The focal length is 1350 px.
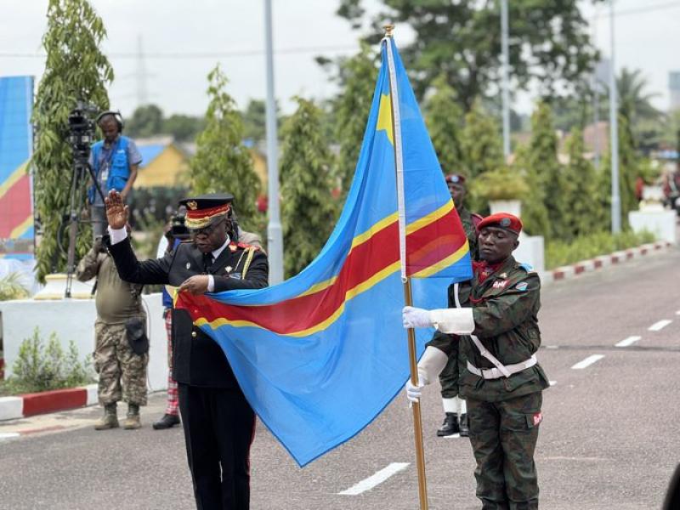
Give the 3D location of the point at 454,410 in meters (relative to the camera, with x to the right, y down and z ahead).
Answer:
(0.83, 1.13, 9.78)

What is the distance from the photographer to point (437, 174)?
6.32m

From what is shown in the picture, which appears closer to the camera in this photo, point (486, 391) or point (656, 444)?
point (486, 391)

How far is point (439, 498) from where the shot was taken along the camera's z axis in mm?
7871

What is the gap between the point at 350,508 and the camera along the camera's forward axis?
7660mm

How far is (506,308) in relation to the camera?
19.9 feet

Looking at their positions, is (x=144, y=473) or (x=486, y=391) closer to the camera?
(x=486, y=391)

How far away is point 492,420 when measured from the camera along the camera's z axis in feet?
20.5

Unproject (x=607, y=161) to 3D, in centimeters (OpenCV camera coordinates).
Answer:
(710, -247, 3597)

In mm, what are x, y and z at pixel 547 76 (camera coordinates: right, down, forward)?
(8103, -6943, 52781)

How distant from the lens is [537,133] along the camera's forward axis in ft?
105

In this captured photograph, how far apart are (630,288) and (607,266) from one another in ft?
20.2

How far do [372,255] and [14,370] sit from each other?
6.72 meters

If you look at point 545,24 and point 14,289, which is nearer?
point 14,289

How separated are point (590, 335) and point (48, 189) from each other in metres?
6.38

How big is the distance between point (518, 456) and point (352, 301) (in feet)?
3.62

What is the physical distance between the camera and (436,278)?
254 inches

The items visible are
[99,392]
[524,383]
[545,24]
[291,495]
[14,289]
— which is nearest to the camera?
[524,383]

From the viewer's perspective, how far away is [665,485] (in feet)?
26.3

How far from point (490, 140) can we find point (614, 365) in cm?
1579

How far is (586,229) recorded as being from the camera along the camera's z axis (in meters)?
33.4

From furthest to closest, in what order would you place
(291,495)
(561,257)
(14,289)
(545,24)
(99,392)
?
(545,24) → (561,257) → (14,289) → (99,392) → (291,495)

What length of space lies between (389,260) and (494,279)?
530 mm
